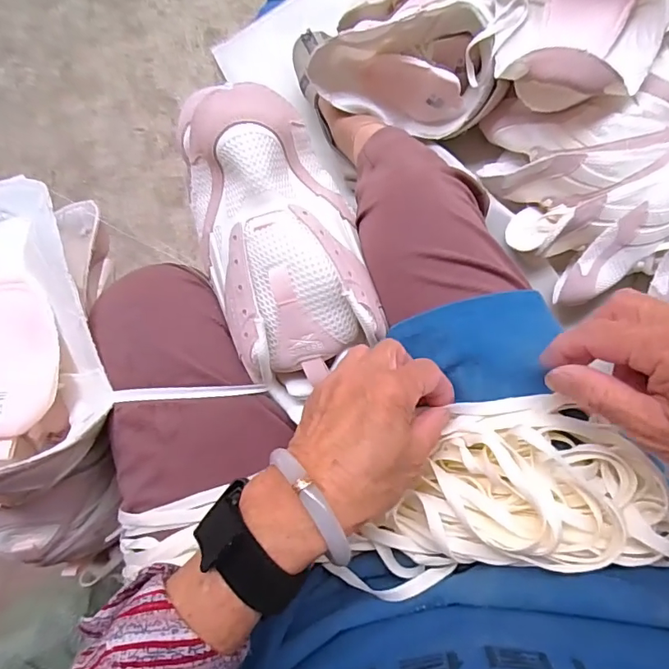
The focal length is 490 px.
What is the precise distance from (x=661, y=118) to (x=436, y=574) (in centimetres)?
57.7

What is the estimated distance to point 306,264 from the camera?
32.5 cm

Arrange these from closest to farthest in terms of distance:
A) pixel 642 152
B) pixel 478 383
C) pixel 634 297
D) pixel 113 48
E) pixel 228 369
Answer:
pixel 634 297 < pixel 478 383 < pixel 228 369 < pixel 642 152 < pixel 113 48

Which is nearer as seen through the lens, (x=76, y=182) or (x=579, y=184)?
(x=579, y=184)

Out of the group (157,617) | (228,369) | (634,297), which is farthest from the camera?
(228,369)

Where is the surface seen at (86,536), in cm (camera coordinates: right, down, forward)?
(-21.3, 17.3, 42.3)

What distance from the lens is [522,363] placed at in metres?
0.320

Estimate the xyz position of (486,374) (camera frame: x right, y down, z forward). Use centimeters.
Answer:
(9.7, 2.6, 31.6)

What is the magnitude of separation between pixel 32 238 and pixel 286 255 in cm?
21.0

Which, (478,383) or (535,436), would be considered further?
(478,383)

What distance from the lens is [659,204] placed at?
55.4 centimetres

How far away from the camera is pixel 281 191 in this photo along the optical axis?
0.331 metres

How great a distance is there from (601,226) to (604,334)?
0.390 m

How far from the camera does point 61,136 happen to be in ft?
2.893

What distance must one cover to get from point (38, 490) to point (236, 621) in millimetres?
206

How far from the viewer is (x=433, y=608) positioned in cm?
28.3

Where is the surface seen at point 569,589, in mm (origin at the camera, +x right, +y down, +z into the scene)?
(133, 144, 278)

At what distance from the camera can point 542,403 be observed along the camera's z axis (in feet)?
0.995

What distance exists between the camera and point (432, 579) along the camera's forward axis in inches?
11.60

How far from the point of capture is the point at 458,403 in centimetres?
31.7

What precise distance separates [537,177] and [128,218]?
65.3cm

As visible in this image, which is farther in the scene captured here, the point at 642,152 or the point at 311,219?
the point at 642,152

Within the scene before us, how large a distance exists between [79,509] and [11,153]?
782mm
